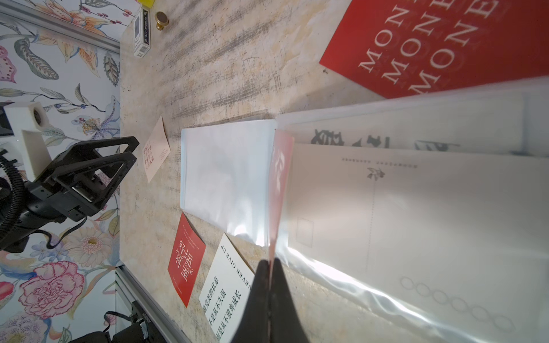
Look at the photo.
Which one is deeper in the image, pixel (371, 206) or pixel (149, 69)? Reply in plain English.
Of pixel (149, 69) and pixel (371, 206), the camera is farther from pixel (149, 69).
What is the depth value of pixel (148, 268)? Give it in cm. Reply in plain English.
The distance from the camera to pixel (148, 268) comes out to 48.9 centimetres.
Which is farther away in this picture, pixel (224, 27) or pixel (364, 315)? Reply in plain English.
When pixel (224, 27) and pixel (364, 315) are compared by camera distance, the farther is pixel (224, 27).
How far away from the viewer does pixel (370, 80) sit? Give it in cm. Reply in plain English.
In camera coordinates, pixel (370, 80) has a depth of 16.4 centimetres.
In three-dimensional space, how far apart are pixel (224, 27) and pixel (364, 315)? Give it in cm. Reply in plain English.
Taking depth into account, pixel (224, 27) and pixel (364, 315) are 37.0 centimetres apart.
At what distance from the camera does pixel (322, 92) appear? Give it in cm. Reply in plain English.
Measured from the camera, pixel (322, 92) is 19.2 centimetres away.
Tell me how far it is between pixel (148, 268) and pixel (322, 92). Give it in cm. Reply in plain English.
Straight-line distance, pixel (148, 268) to pixel (322, 92): 56.3 centimetres.
